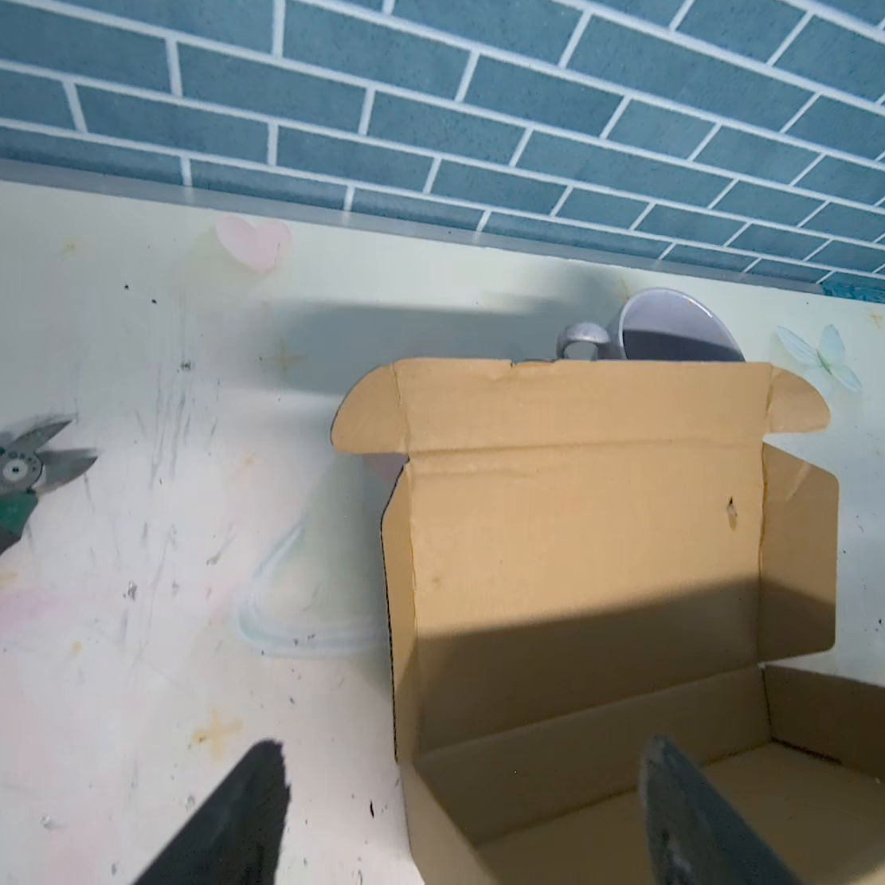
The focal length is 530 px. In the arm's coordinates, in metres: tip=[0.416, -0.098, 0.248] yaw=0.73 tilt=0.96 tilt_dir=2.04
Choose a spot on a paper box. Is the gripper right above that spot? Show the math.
Paper box: pixel (608, 541)
Going straight down, the gripper lands at: (309, 726)
Error right in the picture ≈ 0.163 m
Error up in the picture ≈ 0.095 m
Picture right, in the arm's axes = (cos(yaw), sin(yaw)) = (cos(0.73), sin(0.73)) = (0.745, 0.667)
Picture up, in the arm's axes = (-sin(yaw), cos(yaw)) = (-0.667, 0.745)
Move = error right * picture right + error up * picture up = 0.163 * (0.745, 0.667) + 0.095 * (-0.667, 0.745) = (0.058, 0.179) m
New position = tip + move = (0.416, -0.098) + (0.058, 0.179) = (0.474, 0.081) m
Distance to move = sqrt(0.058^2 + 0.179^2) = 0.188 m
Lined up (within 0.02 m)? 0.188 >= 0.02, so no
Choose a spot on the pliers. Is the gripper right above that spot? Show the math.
Pliers: pixel (13, 475)
Going straight down, the gripper lands at: (309, 726)
Error right in the picture ≈ -0.168 m
Error up in the picture ≈ 0.114 m
Picture right, in the arm's axes = (cos(yaw), sin(yaw)) = (cos(0.73), sin(0.73)) = (0.745, 0.667)
Picture up, in the arm's axes = (-sin(yaw), cos(yaw)) = (-0.667, 0.745)
Move = error right * picture right + error up * picture up = -0.168 * (0.745, 0.667) + 0.114 * (-0.667, 0.745) = (-0.201, -0.027) m
New position = tip + move = (0.416, -0.098) + (-0.201, -0.027) = (0.215, -0.125) m
Distance to move = sqrt((-0.201)^2 + (-0.027)^2) = 0.203 m
Lined up (within 0.02 m)? 0.203 >= 0.02, so no
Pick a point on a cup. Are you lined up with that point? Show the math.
Cup: pixel (661, 329)
Going straight down, the gripper lands at: (309, 726)
Error right in the picture ≈ 0.234 m
Error up in the picture ≈ 0.262 m
Picture right, in the arm's axes = (cos(yaw), sin(yaw)) = (cos(0.73), sin(0.73)) = (0.745, 0.667)
Picture up, in the arm's axes = (-sin(yaw), cos(yaw)) = (-0.667, 0.745)
Move = error right * picture right + error up * picture up = 0.234 * (0.745, 0.667) + 0.262 * (-0.667, 0.745) = (0.000, 0.351) m
New position = tip + move = (0.416, -0.098) + (0.000, 0.351) = (0.416, 0.253) m
Distance to move = sqrt(0.000^2 + 0.351^2) = 0.351 m
Lined up (within 0.02 m)? 0.351 >= 0.02, so no
